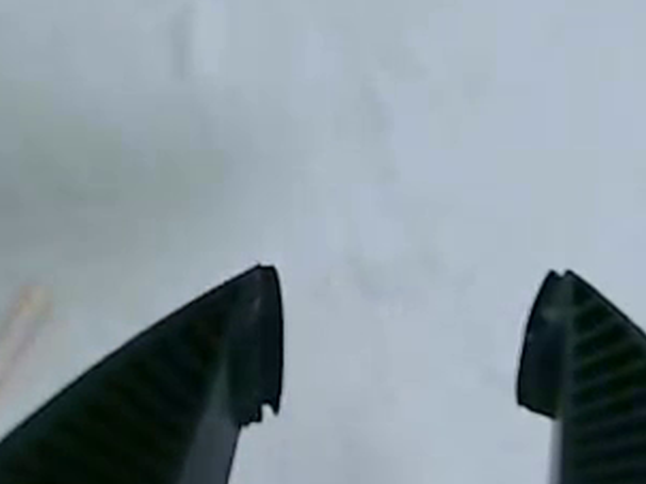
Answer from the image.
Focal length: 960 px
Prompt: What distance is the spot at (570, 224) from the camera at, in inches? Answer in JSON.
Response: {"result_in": 7.9}

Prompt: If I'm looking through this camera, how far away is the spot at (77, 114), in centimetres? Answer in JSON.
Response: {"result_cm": 20.2}

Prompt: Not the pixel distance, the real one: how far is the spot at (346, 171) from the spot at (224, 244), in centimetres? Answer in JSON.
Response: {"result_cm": 3.0}

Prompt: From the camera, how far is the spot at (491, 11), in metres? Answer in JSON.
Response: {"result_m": 0.195}

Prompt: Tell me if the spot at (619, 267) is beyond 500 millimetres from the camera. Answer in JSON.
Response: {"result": false}

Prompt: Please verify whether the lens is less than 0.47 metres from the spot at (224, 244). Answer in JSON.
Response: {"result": true}

